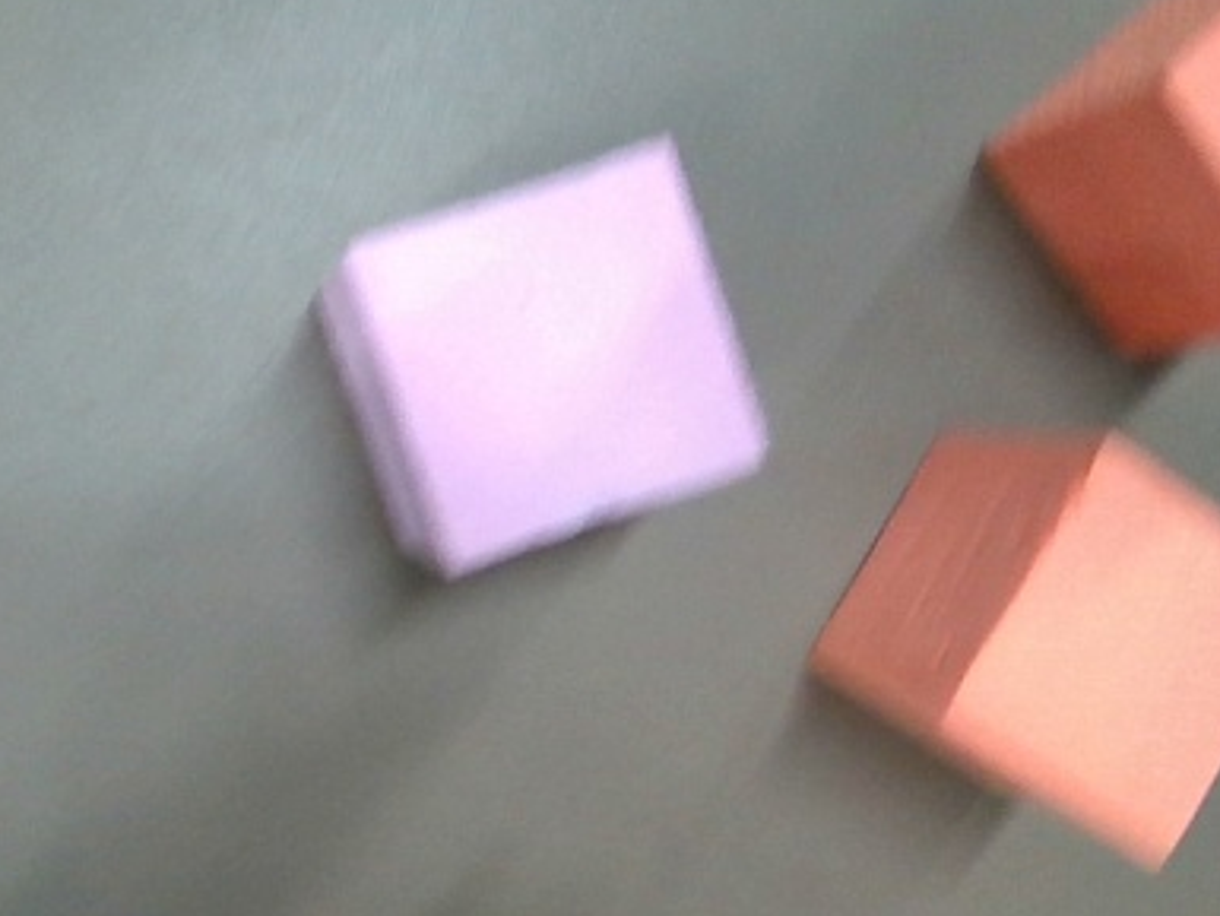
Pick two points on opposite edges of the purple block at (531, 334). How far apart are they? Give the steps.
Physical size ≈ 6.1 cm
Edges: (486, 198), (595, 526)
Apparent size = √((595 - 486)² + (526 - 198)²) = 346 px
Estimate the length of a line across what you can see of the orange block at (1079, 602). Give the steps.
Physical size ≈ 7.0 cm
Edges: (979, 771), (1161, 466)
Apparent size = √((1161 - 979)² + (771 - 466)²) = 355 px
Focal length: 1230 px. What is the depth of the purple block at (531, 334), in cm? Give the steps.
Distance from the camera = focal length × physical size / apparent size = 1230 × 6.1 / 346 = 21.7 cm
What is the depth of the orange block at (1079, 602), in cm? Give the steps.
Distance from the camera = focal length × physical size / apparent size = 1230 × 7.0 / 355 = 24.3 cm
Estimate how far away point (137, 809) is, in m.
0.268
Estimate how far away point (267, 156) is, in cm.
26.2
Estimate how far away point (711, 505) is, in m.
0.284
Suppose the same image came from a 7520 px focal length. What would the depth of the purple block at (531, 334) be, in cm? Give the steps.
Distance from the camera = focal length × physical size / apparent size = 7520 × 6.1 / 346 = 132.6 cm
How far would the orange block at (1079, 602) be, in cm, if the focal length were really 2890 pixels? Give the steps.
Distance from the camera = focal length × physical size / apparent size = 2890 × 7.0 / 355 = 57.0 cm
